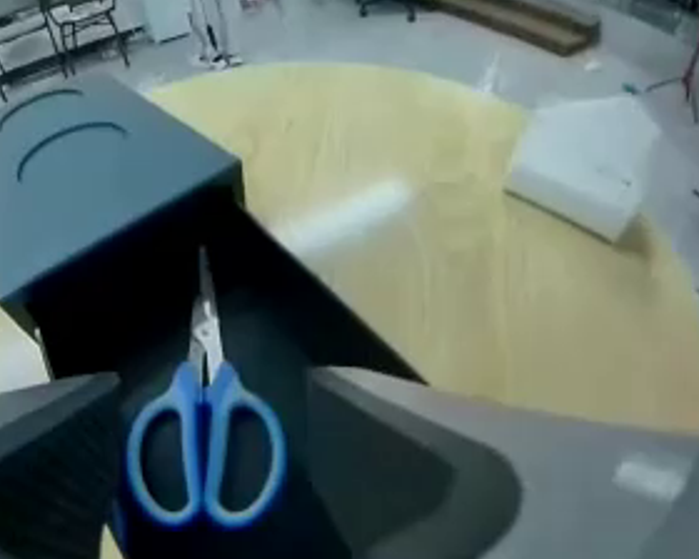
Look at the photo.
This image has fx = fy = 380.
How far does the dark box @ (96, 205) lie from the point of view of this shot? The depth of the dark box @ (96, 205) is 7 in.
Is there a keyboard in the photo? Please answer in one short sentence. No, there is no keyboard visible in the photo.
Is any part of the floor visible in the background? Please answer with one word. Yes
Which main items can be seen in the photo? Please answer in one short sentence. The photo shows blue-handled scissors, a dark open box, a white angular object, a light wood-coloured table, and a chair in the background.
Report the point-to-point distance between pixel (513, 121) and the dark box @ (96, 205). Pixel (513, 121) and the dark box @ (96, 205) sit about 17 in from each other.
